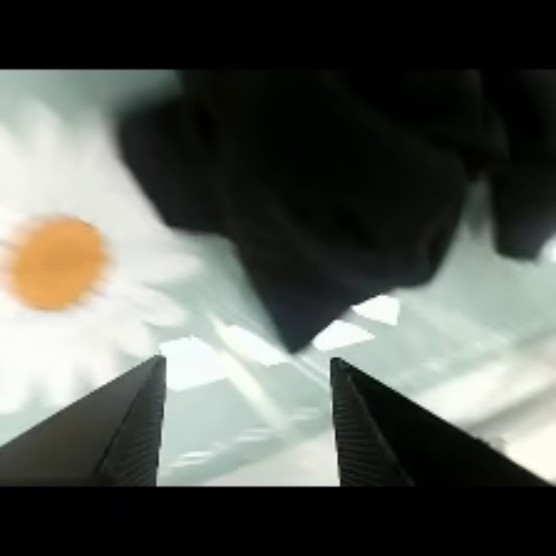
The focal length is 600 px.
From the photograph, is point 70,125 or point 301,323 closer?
point 70,125

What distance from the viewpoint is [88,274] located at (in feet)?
0.767

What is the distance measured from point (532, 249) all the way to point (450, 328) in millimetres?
76

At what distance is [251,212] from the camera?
0.859ft

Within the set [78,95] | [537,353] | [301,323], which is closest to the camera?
[78,95]

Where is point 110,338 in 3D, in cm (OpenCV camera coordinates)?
(-6.1, 2.1, 24.6)

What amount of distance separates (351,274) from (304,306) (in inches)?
1.19

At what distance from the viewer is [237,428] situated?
300 mm

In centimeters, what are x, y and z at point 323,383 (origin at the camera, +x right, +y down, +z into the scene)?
(3.5, 5.2, 32.5)

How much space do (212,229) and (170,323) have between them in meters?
0.045

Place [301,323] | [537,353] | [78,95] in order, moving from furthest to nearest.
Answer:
[537,353], [301,323], [78,95]

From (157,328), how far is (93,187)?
0.067m

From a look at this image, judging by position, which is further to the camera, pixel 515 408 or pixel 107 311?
pixel 515 408

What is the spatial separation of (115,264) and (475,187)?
0.711 ft

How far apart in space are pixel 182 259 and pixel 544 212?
9.23 inches

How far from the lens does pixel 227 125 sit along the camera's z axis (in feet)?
0.787

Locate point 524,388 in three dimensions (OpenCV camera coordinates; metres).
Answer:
(0.201, 0.076, 0.451)

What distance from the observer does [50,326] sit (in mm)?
231

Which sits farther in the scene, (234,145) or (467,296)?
(467,296)

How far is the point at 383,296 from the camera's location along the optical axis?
1.089 ft

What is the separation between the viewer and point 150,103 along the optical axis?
22.9 centimetres

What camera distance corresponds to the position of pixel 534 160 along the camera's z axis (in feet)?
1.109

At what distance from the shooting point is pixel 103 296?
0.240 meters
